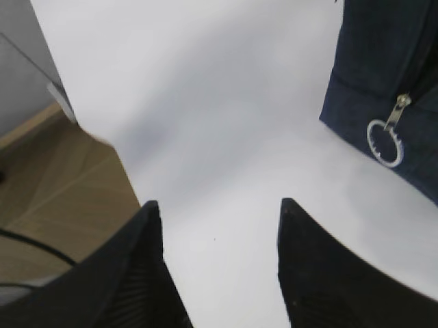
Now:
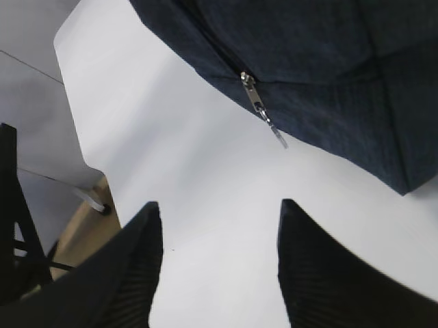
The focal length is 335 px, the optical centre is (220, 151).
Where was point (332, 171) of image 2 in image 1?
[389, 189]
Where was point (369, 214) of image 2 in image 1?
[423, 231]
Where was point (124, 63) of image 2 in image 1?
[138, 29]
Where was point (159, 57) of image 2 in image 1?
[188, 36]
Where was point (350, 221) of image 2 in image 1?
[406, 234]
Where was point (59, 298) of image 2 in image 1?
on the gripper
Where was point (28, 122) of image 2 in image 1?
out of view
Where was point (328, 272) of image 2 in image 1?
on the gripper
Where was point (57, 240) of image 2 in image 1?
out of view
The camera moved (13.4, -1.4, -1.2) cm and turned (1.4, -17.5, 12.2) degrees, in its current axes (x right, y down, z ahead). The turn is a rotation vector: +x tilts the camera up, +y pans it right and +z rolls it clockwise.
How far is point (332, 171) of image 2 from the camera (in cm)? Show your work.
In image 1: (389, 189)
Lens distortion: small
With the camera's turn undone = (389, 189) rotated by (-1.4, 17.5, -12.2) degrees = (553, 149)
Parallax in x = 553 - 332 = 221 px
Pixels from centre = 553 - 220 = 333 px
Depth = (focal length * move right - pixels from centre * move ahead) / parallax = (335 * 13.4 - 333 * (-1.2)) / 221 = (4489 - (-399.6)) / 221 = 4888.6 / 221 = 22.1 cm
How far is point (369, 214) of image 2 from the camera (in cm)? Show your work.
In image 1: (423, 231)
Lens distortion: small
With the camera's turn undone = (423, 231) rotated by (-1.4, 17.5, -12.2) degrees = (622, 194)
Parallax in x = 622 - 369 = 253 px
Pixels from centre = 622 - 220 = 402 px
Depth = (focal length * move right - pixels from centre * move ahead) / parallax = (335 * 13.4 - 402 * (-1.2)) / 253 = (4489 - (-482.4)) / 253 = 4971.4 / 253 = 19.6 cm
